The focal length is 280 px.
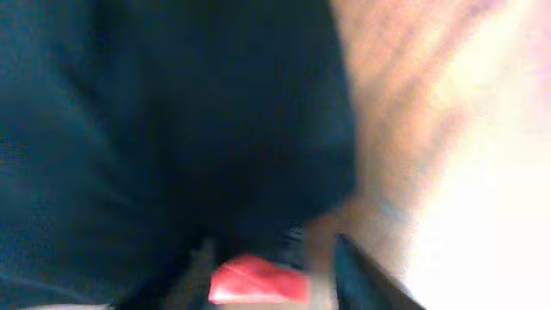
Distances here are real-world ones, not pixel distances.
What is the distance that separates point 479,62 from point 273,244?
0.331 feet

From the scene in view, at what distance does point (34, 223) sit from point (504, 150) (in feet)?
0.58

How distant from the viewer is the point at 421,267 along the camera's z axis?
10.1 cm

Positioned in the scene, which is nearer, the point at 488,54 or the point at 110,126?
the point at 488,54

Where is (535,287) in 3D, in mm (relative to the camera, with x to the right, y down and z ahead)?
(85, 43, 90)

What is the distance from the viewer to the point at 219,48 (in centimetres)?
11.8

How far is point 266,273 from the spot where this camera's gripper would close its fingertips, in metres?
0.02

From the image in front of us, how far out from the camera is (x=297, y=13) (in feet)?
0.38

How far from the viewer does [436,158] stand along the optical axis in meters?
0.10

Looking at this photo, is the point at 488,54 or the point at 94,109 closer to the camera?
the point at 488,54

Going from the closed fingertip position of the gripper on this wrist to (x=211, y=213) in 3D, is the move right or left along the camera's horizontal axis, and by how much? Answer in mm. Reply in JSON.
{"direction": "left", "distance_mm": 26}

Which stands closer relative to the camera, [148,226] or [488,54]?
[488,54]

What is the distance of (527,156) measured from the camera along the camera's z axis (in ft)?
0.30

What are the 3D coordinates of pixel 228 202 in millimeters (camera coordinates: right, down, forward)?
(-19, 21, 118)

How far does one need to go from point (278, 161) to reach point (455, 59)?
0.246 ft

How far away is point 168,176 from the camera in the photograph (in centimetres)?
11.8

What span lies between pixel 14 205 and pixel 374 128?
0.15 m

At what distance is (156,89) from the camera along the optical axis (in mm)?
118

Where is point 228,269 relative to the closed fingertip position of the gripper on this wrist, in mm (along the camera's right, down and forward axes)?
(-17, 11, 16)

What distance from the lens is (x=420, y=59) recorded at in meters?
0.10

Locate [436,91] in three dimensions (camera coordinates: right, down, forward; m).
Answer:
(0.059, -0.022, 0.100)

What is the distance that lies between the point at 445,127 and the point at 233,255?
9.3 cm

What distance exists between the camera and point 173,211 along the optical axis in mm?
117

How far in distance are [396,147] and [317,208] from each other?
0.04m

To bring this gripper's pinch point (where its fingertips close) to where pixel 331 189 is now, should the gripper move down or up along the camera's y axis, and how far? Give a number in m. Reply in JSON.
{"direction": "up", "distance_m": 0.020}
